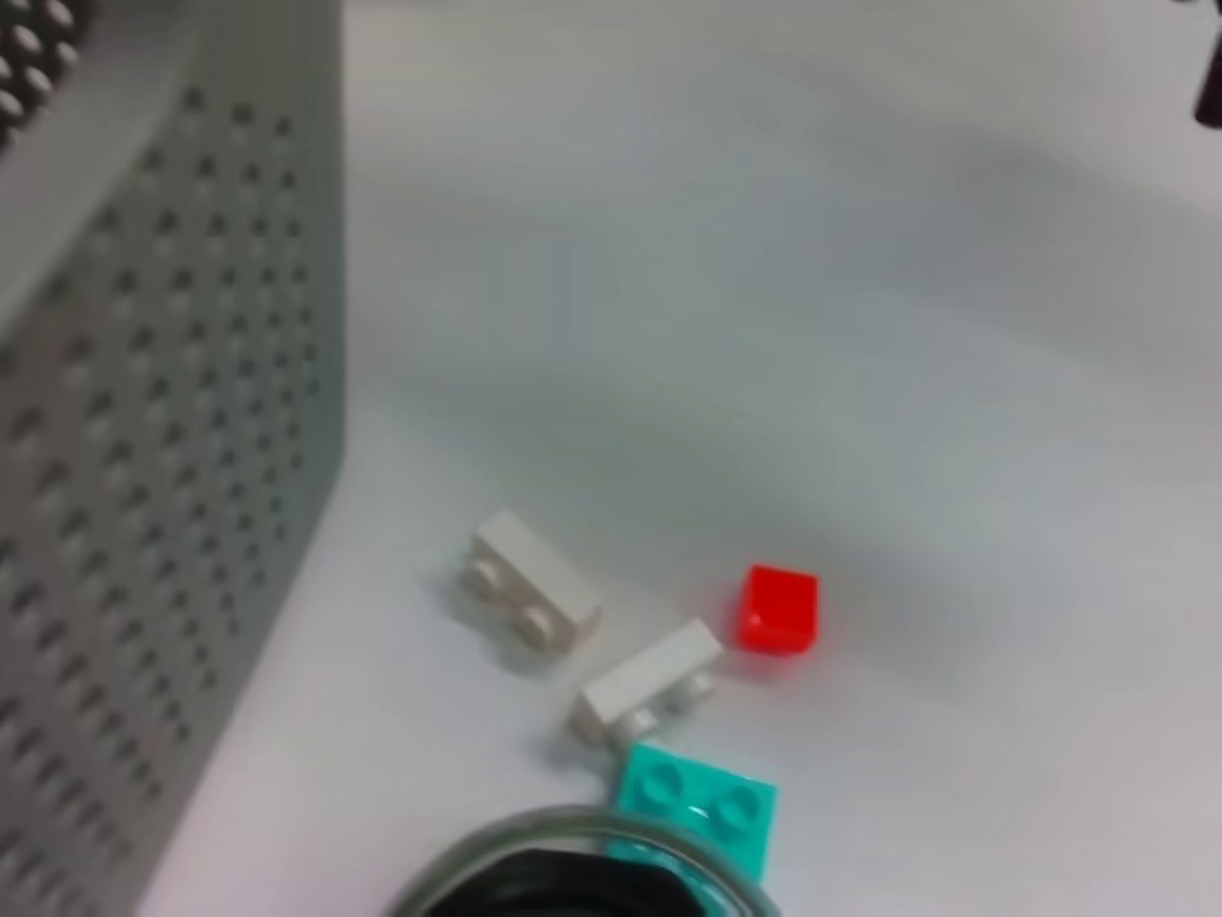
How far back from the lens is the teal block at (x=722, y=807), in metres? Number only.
0.23

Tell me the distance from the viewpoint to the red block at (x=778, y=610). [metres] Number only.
0.26

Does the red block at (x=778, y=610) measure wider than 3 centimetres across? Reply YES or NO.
NO

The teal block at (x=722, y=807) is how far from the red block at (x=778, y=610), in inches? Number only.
2

